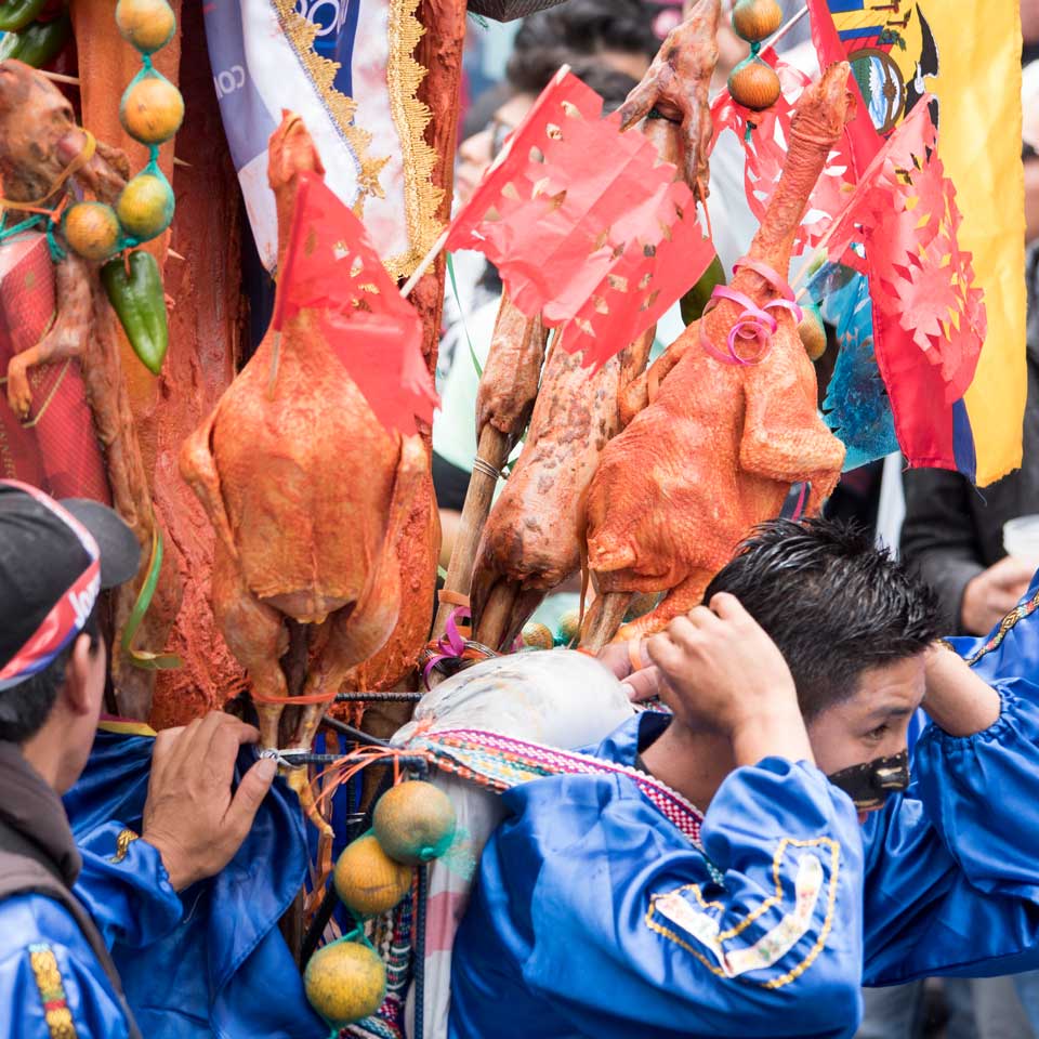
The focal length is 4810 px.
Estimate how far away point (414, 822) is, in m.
4.287
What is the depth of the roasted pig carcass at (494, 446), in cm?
476.7
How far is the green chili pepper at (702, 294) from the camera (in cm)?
482.7
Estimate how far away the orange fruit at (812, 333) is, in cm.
473.9
